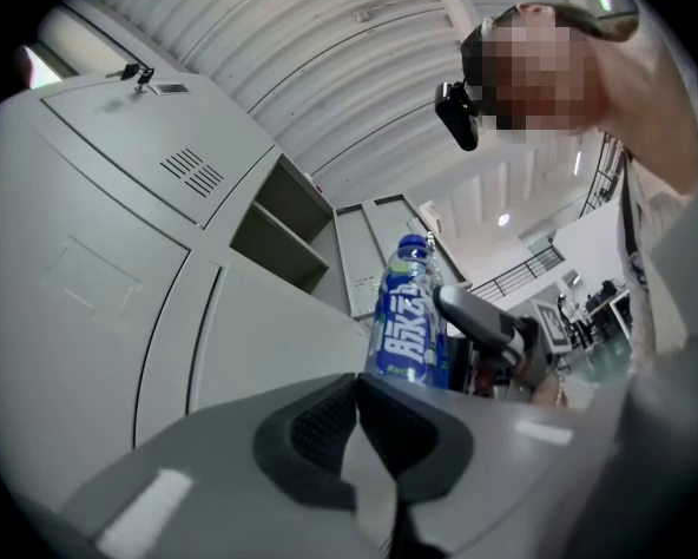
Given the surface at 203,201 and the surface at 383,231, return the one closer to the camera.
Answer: surface at 203,201
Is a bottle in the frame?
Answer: Yes.
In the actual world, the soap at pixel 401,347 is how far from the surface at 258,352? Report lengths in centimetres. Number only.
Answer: Can't see any soap.
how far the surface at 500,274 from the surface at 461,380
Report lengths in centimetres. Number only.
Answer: 671.5
